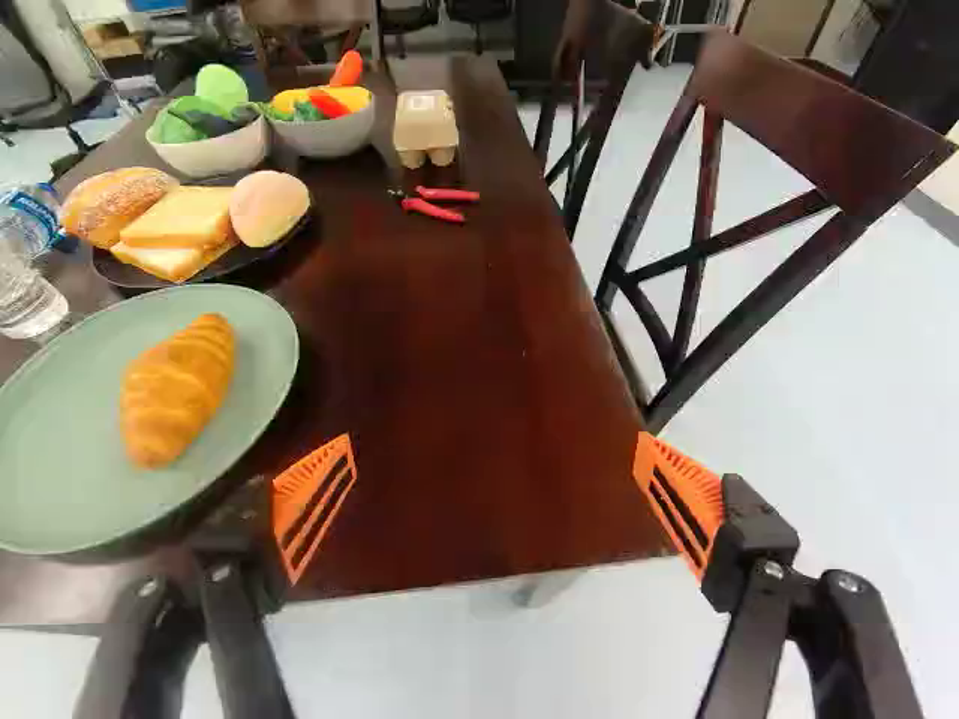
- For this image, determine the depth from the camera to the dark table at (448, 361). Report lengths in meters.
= 0.318
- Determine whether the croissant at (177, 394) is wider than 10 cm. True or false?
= False
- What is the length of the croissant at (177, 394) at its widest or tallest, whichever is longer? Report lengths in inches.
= 4.7
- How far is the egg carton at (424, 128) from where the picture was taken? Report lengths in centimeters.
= 49.2
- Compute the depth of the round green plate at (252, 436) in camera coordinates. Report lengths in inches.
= 10.0
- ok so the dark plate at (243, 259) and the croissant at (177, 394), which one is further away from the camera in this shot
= dark plate
